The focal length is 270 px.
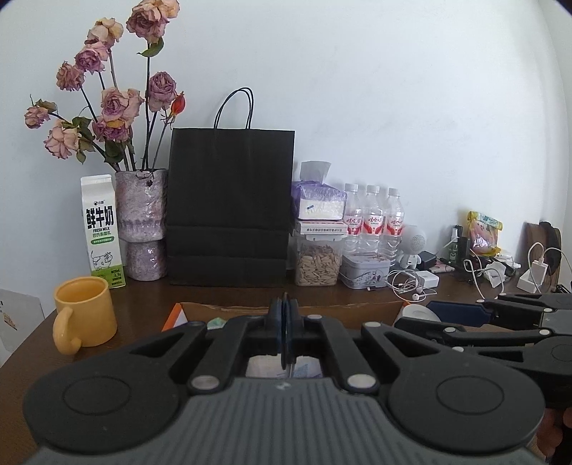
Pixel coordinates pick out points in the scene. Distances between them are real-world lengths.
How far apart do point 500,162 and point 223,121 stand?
949 millimetres

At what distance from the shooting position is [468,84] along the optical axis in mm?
628

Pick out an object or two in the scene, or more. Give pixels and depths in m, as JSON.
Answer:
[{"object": "yellow mug", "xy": [84, 313], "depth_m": 0.278}, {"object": "milk carton", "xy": [102, 233], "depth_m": 0.440}, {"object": "seed jar", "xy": [318, 263], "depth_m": 0.568}, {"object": "tin", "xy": [365, 274], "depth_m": 0.573}, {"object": "black paper bag", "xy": [229, 207], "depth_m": 0.523}]

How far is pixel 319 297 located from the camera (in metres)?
0.538

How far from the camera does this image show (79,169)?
0.534m

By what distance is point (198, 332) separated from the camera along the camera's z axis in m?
0.086

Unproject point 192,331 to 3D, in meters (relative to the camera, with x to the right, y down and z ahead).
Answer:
(-0.032, 0.033, 0.087)

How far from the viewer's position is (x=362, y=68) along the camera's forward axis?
58.3cm

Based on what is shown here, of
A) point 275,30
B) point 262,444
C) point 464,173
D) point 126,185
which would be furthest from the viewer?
point 464,173

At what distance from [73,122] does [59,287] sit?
1.115 ft

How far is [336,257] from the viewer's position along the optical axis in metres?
0.577

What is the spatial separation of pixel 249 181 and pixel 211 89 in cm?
26.6

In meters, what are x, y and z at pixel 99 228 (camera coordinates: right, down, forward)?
(-0.362, -0.021, 0.434)

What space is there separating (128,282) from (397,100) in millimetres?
816

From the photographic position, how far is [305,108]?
59.4 cm

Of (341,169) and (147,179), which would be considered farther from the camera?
(341,169)

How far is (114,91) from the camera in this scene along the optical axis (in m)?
0.338

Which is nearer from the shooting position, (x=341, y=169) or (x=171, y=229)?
(x=171, y=229)
